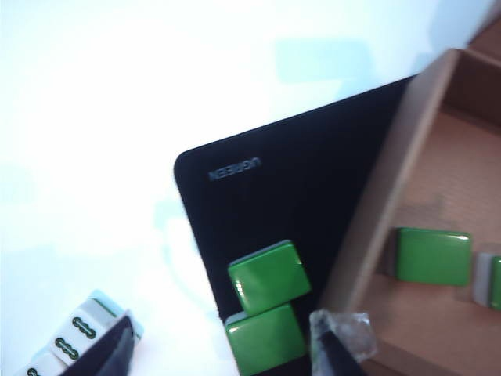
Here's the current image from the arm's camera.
**Question:** Edge to edge, how wide is the tile seen at (268, 277), in metres?
**Answer:** 0.044 meters.

**Question:** distance the tile seen at (268, 277) and the box seen at (435, 178)
[metres]
**Answer:** 0.129 meters.

